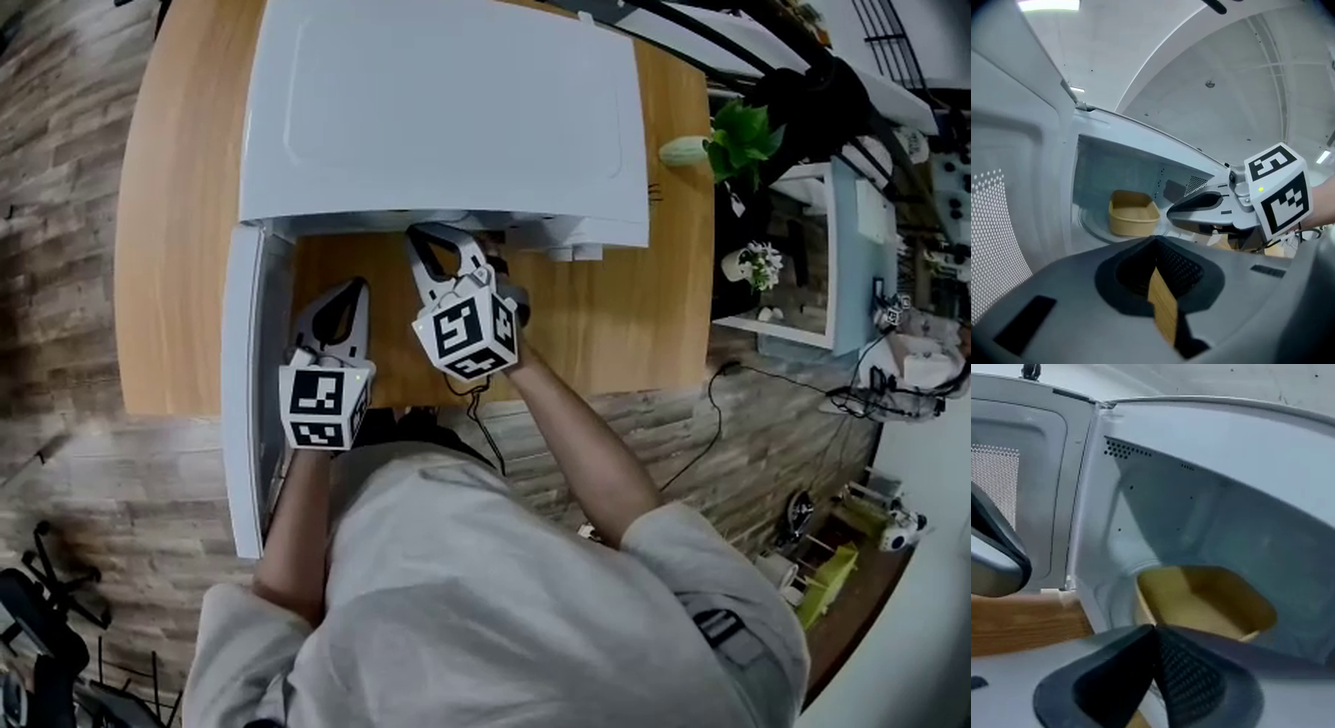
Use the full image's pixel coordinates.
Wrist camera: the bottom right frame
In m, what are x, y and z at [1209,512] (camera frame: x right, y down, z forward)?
(0.109, -0.063, 0.349)

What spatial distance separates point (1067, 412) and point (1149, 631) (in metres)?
0.185

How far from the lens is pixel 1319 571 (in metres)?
0.235

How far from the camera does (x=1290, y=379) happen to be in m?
2.569

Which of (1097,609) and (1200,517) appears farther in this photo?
(1200,517)

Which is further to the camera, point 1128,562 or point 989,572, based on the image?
point 1128,562

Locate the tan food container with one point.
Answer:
[1202,600]

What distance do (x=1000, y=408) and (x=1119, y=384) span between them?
600.4 cm

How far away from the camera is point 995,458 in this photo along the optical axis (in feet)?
0.433

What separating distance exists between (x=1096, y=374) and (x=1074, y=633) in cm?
597.8

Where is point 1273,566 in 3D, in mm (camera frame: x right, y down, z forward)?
(210, 38, 296)

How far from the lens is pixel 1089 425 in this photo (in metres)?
0.152

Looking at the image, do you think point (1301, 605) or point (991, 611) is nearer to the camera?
point (991, 611)

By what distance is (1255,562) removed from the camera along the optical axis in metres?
0.323

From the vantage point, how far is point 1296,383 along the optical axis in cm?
256.9

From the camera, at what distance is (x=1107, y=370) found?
379.7cm

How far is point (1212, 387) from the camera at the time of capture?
4.334 meters

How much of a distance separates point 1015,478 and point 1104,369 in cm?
595.2
